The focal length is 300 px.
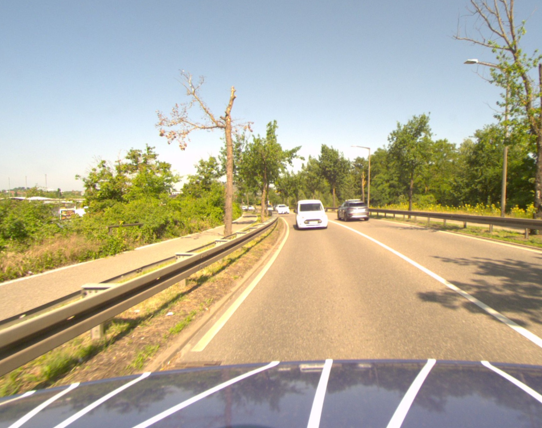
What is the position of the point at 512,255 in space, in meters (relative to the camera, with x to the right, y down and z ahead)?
(6.76, 1.17, 7.34)

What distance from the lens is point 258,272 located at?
25.2ft

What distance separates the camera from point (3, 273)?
6958 millimetres

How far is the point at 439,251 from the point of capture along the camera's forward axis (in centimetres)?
869

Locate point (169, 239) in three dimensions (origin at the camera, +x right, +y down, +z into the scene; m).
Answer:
(-3.96, 1.04, 13.67)

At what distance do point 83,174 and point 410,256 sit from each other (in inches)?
687

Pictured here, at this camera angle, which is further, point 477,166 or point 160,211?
point 477,166

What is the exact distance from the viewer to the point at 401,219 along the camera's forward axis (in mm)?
23152

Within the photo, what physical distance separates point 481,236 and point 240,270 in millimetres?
9785

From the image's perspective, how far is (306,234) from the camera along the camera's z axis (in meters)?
16.5

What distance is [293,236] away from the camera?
51.3ft

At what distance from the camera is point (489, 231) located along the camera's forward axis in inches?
494

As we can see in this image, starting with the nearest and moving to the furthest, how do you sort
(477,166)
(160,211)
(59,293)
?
(59,293) → (160,211) → (477,166)

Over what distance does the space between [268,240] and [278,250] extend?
6.47 feet

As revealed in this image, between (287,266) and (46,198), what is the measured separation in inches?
297

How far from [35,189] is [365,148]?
3551cm

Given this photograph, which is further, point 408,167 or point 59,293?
point 408,167

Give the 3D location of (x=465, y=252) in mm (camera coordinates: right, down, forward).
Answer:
(5853, 1174, 8176)

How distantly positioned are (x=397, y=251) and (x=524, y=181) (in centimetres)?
2265

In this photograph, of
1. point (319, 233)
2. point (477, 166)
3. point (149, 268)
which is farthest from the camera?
point (477, 166)

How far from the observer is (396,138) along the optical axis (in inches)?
806

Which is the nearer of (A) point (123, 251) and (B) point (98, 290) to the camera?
(B) point (98, 290)

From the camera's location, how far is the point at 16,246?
827 centimetres
